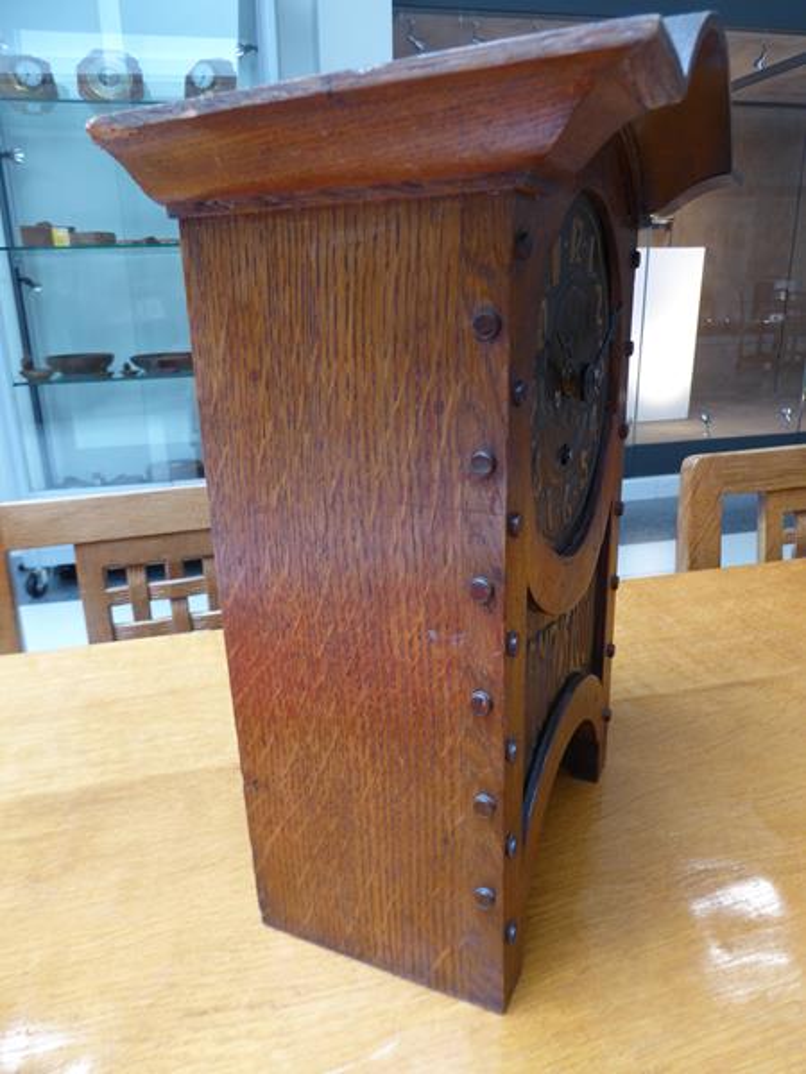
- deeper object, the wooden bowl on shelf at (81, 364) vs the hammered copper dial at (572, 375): the wooden bowl on shelf
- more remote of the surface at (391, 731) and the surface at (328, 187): the surface at (391, 731)
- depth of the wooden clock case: 19 inches
